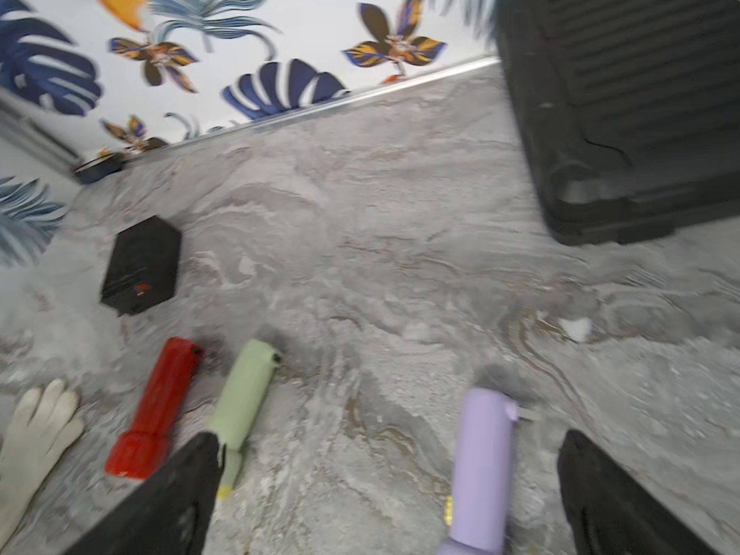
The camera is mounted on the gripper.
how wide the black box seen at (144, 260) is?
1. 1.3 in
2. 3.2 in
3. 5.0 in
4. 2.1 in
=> 2
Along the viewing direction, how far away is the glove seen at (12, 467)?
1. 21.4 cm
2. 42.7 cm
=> 2
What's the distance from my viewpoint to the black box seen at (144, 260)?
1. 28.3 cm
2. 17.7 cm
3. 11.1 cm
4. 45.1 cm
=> 4
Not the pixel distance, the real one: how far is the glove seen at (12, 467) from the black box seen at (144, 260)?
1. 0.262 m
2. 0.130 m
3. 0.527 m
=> 1
